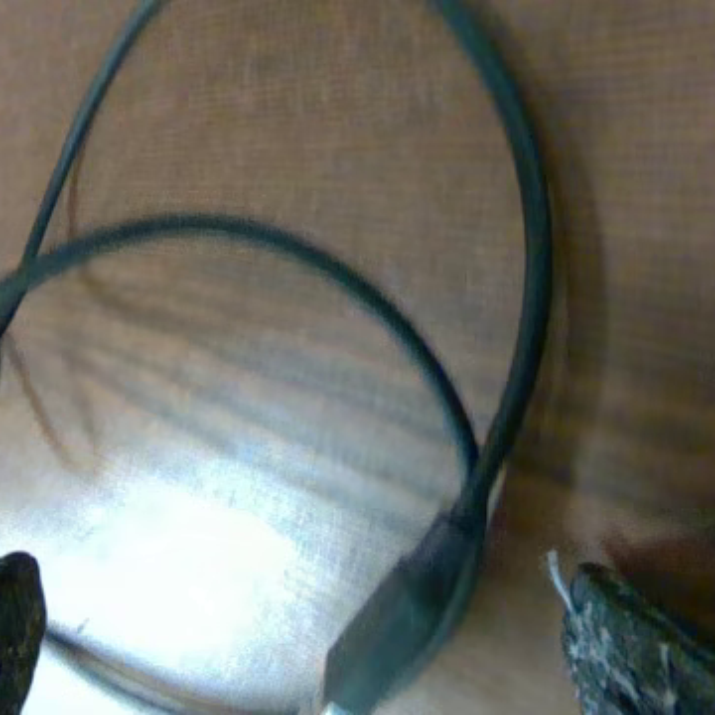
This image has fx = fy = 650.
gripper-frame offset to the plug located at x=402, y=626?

Head 0.017 m right, 0.023 m down and 0.014 m forward.

